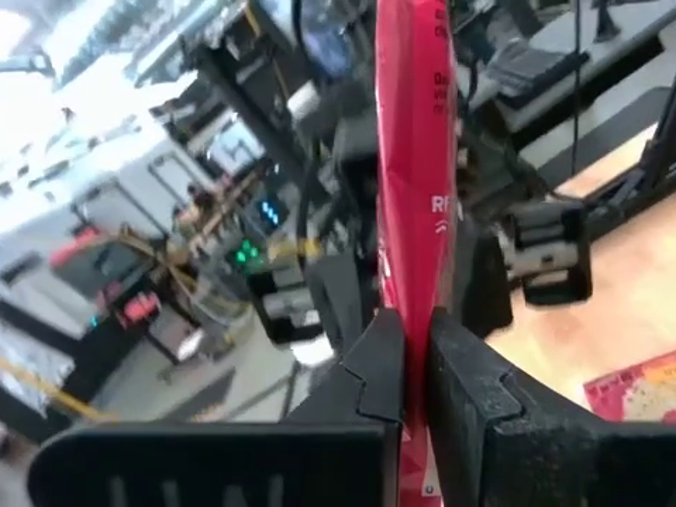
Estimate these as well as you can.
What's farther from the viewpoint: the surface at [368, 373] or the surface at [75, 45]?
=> The surface at [75, 45] is more distant.
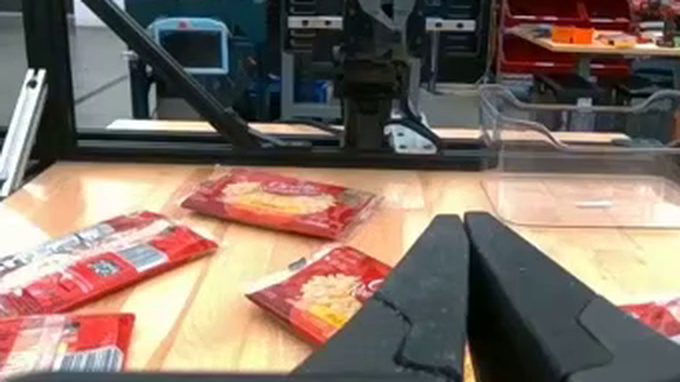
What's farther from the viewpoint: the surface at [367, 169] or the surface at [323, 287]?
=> The surface at [367, 169] is more distant.
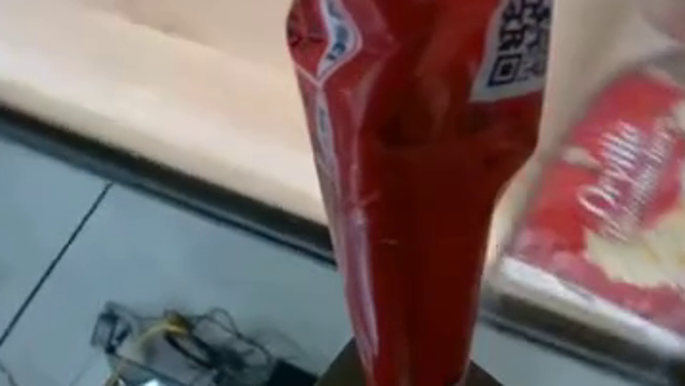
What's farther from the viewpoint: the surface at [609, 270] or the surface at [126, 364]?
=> The surface at [126, 364] is more distant.
